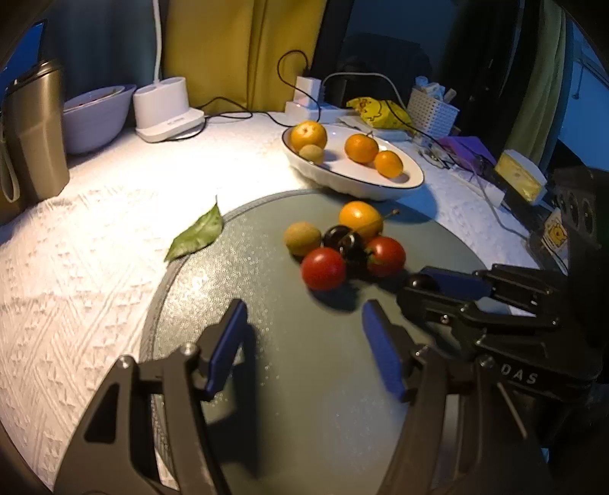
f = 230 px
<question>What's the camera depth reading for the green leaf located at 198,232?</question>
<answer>About 16.3 cm.</answer>
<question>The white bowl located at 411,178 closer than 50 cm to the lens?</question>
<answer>Yes.</answer>
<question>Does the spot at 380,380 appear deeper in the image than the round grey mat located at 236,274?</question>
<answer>No.</answer>
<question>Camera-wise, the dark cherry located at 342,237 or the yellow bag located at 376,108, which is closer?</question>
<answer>The dark cherry.</answer>
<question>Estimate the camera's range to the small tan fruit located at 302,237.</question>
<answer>About 15.3 cm.</answer>
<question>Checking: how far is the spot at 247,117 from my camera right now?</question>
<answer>About 35.8 cm.</answer>
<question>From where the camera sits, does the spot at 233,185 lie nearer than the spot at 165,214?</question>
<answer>No.</answer>
